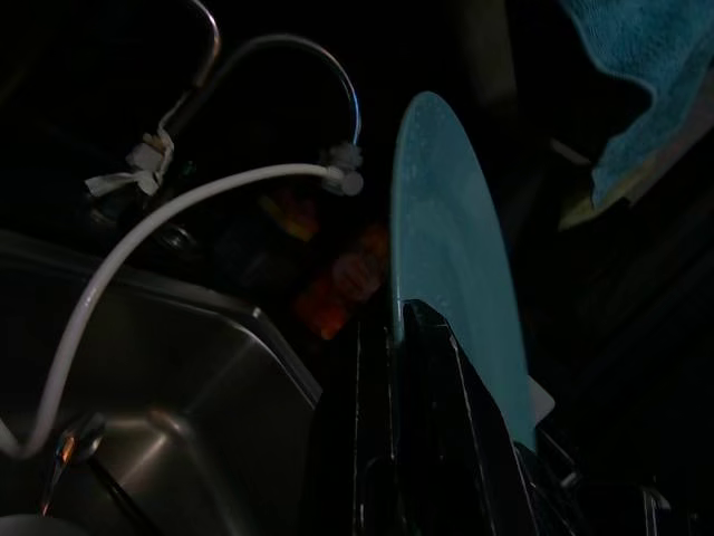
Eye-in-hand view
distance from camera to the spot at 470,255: 8.5 inches.
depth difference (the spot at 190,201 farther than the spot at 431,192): 7.6 inches.
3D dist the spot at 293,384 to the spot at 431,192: 17.6 inches.
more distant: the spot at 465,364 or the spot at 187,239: The spot at 187,239.
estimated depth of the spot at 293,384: 22.6 inches.
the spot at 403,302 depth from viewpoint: 3.8 inches.
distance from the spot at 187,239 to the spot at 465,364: 22.6 inches.
